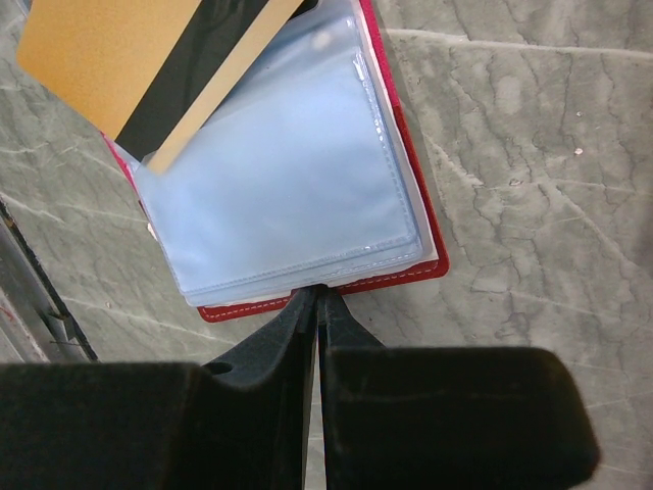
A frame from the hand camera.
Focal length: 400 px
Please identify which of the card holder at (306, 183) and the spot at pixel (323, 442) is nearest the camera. spot at pixel (323, 442)
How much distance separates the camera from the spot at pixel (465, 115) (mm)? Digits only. 115
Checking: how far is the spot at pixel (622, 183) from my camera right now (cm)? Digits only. 11.3
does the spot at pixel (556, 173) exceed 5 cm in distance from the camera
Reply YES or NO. YES
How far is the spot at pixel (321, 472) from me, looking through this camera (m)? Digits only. 0.201
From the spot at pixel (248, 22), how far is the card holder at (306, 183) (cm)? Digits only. 4.6
